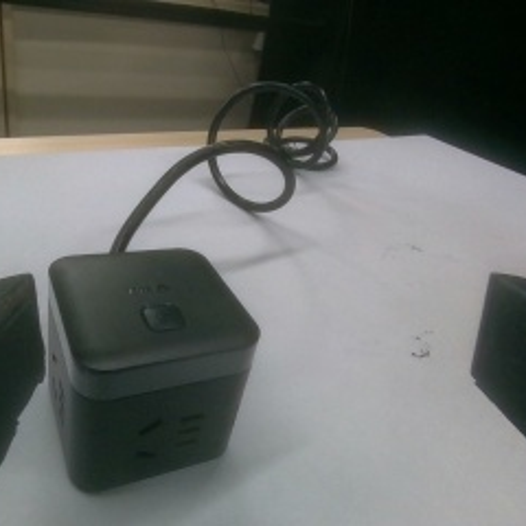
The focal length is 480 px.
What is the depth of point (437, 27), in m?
0.909
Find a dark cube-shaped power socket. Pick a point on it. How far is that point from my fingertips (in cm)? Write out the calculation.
Where the fingertips would meet: pixel (251, 290), depth: about 11.2 cm
Dark cube-shaped power socket: pixel (150, 356), depth: about 13.5 cm
Ahead = object depth - fingertip depth = 13.5 - 11.2 = 2.3 cm
Right of the fingertips: about -2.7 cm
Down from the fingertips: about 2.0 cm
Distance = sqrt(ahead^2 + right^2 + down^2) = sqrt(2.3^2 + (-2.7)^2 + 2.0^2) = 4.1 cm
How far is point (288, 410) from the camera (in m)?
0.200
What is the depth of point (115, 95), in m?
1.532
